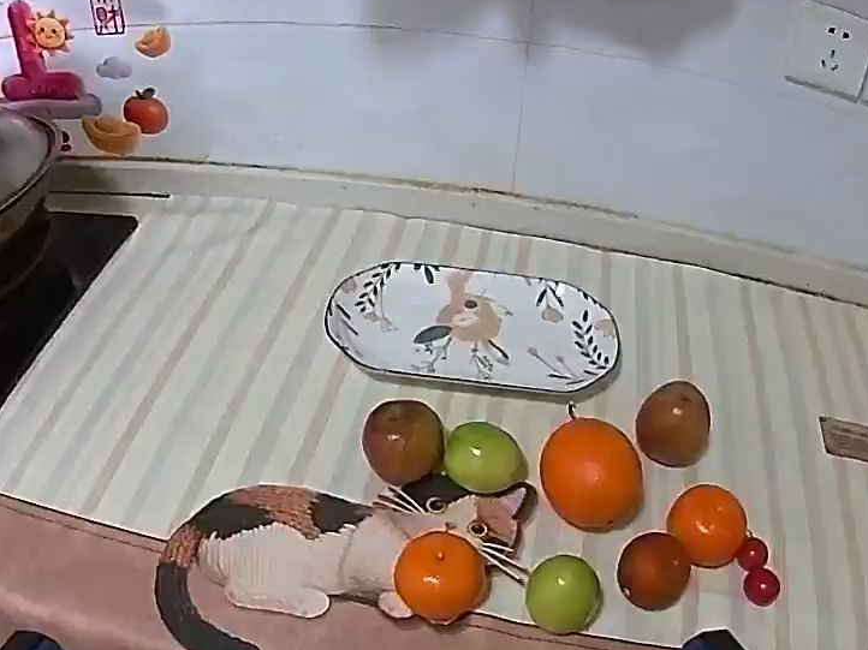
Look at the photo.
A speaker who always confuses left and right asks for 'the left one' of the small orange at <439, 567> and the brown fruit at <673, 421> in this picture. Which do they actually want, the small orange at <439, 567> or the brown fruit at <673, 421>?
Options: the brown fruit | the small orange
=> the brown fruit
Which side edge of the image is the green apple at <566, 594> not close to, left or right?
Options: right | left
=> left
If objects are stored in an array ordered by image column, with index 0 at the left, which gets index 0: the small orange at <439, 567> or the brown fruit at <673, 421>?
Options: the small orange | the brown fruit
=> the small orange
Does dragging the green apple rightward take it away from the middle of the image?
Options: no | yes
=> yes
